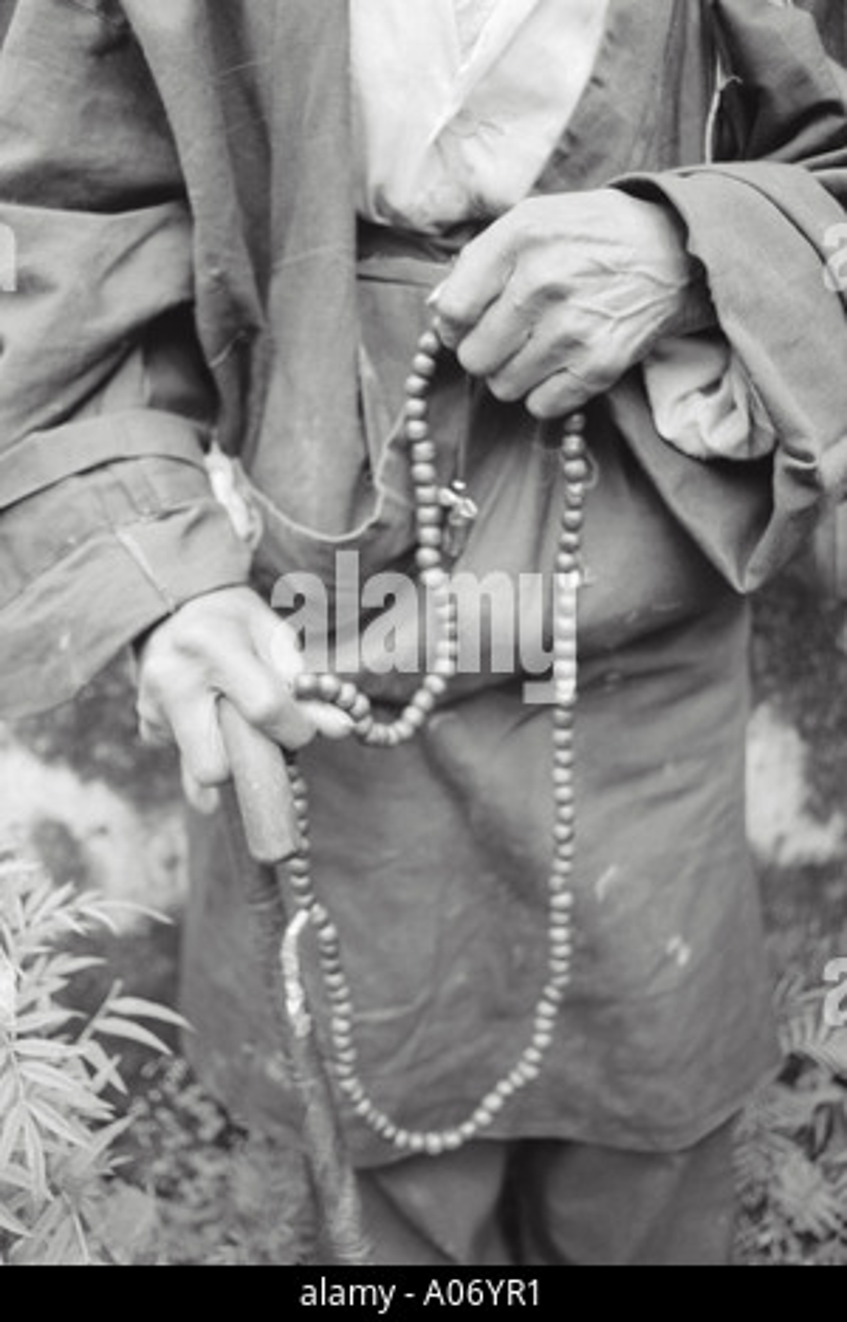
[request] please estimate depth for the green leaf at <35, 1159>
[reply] 94 cm
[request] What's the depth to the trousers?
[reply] 125 cm
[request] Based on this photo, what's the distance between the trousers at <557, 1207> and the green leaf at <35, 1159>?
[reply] 39 cm
